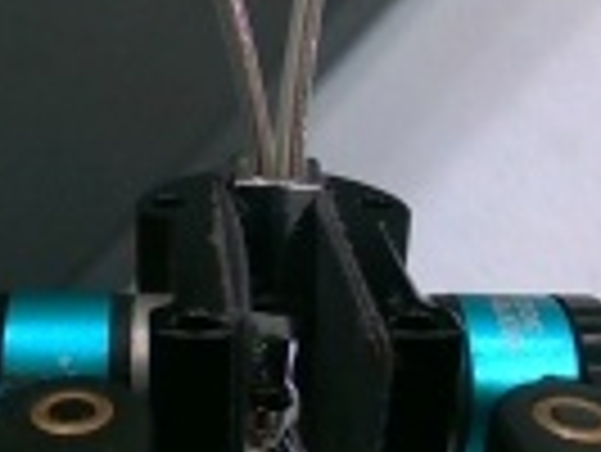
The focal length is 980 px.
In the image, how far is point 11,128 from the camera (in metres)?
0.201

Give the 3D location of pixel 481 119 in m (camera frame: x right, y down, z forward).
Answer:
(0.037, -0.022, 0.211)

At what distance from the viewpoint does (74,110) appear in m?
0.204

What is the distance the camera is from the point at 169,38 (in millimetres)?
211

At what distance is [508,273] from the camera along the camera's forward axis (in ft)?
0.652

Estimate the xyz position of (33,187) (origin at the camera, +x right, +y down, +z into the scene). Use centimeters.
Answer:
(-5.5, -0.8, 19.7)

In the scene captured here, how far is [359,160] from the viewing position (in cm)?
20.5

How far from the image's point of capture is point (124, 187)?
0.649 ft

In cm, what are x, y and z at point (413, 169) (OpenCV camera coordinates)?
(2.2, -1.2, 20.5)

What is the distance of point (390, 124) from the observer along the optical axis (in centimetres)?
20.9

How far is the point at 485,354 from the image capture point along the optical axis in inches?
2.97

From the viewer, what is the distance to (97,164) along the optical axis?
19.9 centimetres
